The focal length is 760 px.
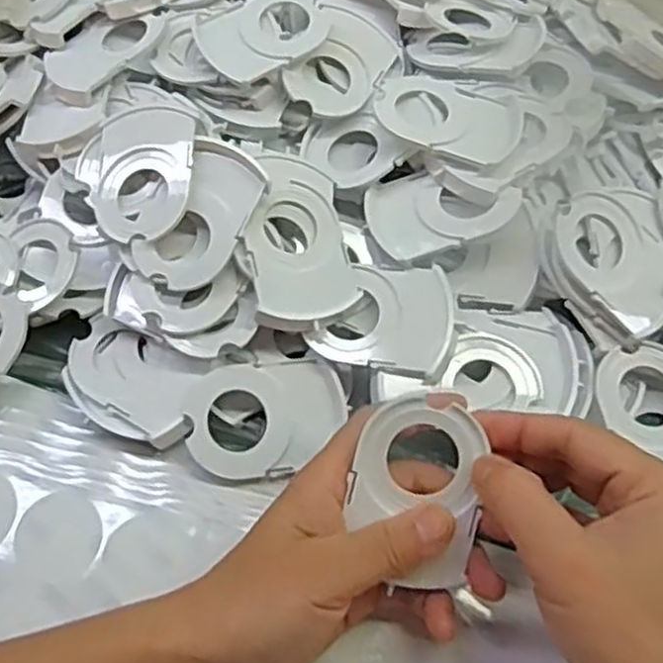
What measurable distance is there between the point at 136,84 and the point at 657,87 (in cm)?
31.9

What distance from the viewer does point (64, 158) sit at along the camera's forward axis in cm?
41.0

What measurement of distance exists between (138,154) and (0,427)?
158mm

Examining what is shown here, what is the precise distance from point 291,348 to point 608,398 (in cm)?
16.0

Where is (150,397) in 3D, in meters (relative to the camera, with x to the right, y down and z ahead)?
(-0.094, 0.031, 0.388)

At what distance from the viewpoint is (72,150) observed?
0.408 meters

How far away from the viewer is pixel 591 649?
281 millimetres

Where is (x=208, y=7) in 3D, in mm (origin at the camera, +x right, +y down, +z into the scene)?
(-76, -198, 433)

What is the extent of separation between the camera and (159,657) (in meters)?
0.298

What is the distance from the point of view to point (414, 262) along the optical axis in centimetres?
40.2

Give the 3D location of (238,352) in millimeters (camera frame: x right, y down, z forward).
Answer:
(-50, 8, 399)

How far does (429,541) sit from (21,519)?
18.9 centimetres

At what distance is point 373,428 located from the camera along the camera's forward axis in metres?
0.331

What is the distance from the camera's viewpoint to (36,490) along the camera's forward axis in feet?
1.210

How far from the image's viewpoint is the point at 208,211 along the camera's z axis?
38.4 centimetres

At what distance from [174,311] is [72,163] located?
0.112 meters

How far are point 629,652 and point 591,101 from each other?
31.4cm

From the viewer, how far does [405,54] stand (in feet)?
1.498
